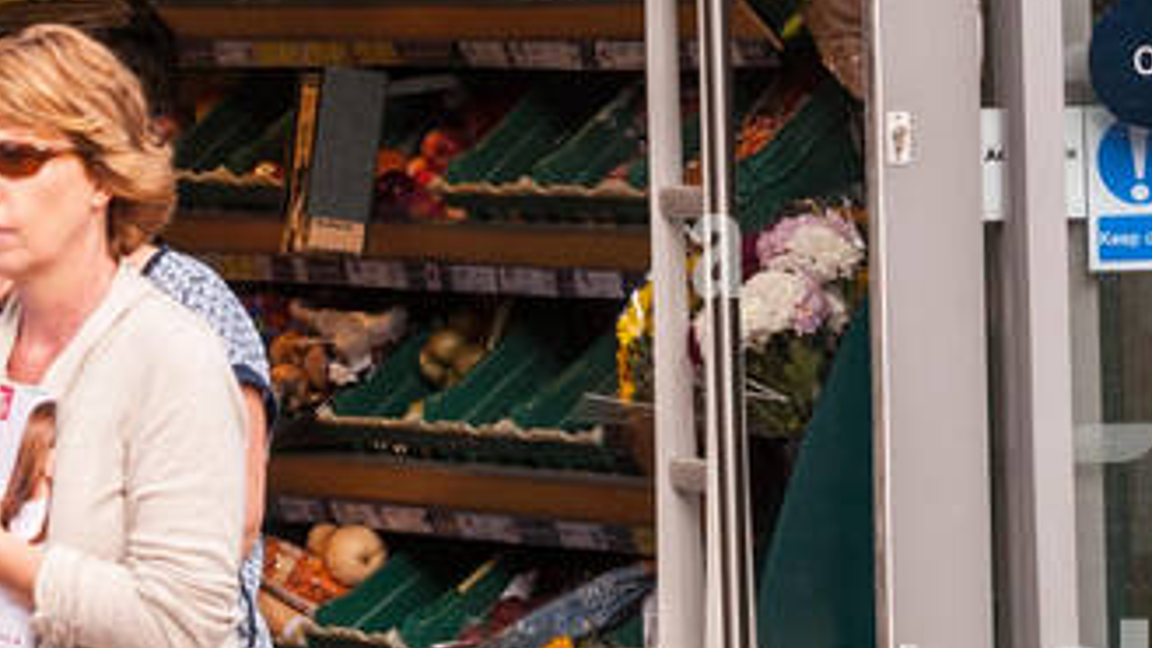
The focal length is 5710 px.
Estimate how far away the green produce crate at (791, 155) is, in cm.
1064.8
